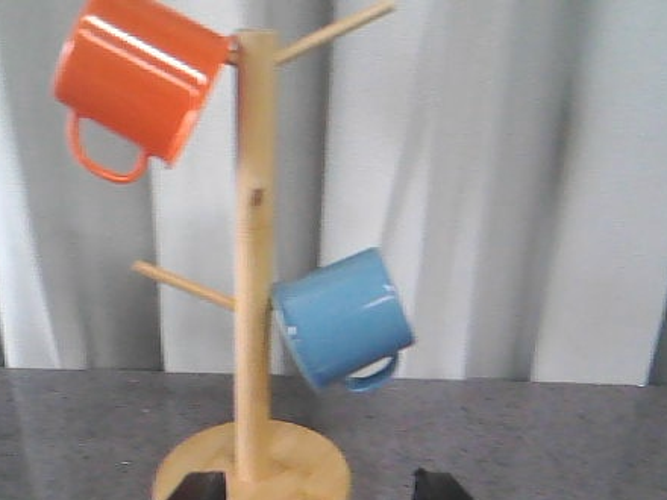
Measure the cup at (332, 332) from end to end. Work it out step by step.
True size ≈ 7.0 cm
Edge pixels: (289, 349), (401, 307)
Size in pixels = sqrt((401 - 289)^2 + (349 - 307)^2) = 120 px
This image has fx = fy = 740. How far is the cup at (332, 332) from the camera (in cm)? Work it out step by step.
Distance from the camera = focal length * true size / size in pixels = 740 * 7.0 / 120 = 43.2 cm
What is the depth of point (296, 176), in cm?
59.7
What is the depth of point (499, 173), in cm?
56.6
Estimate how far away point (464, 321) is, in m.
0.626
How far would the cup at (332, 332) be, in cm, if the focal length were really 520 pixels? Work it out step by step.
Distance from the camera = focal length * true size / size in pixels = 520 * 7.0 / 120 = 30.3 cm
